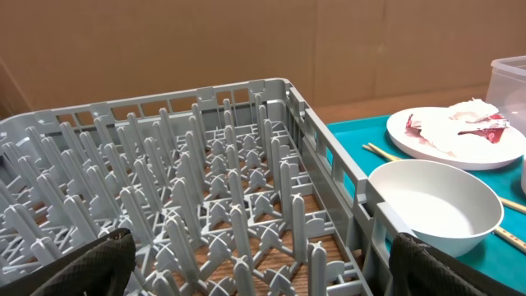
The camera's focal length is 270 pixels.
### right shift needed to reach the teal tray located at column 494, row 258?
yes

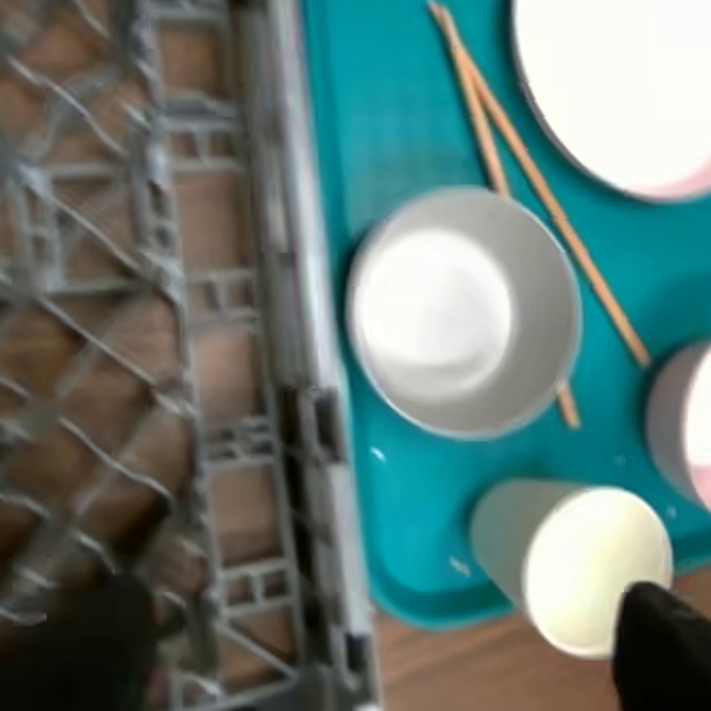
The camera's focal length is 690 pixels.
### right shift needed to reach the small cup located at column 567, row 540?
yes

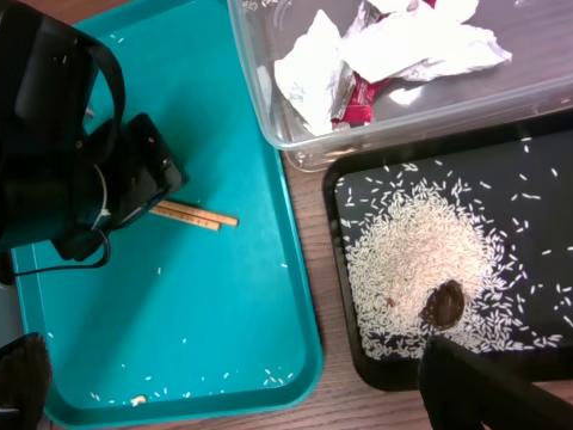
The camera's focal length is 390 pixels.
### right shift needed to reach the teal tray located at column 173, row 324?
no

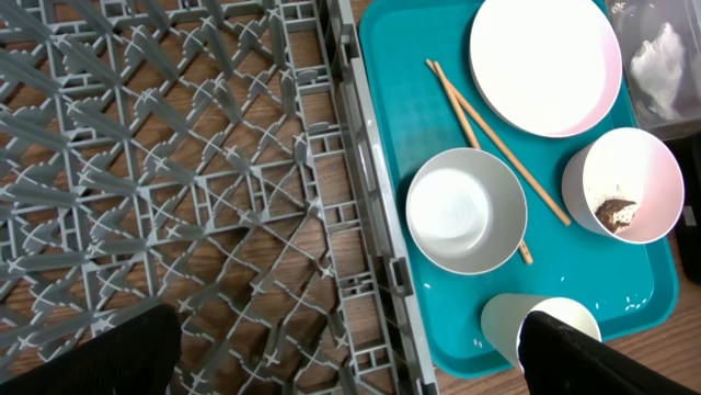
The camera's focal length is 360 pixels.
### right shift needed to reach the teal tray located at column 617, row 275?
yes

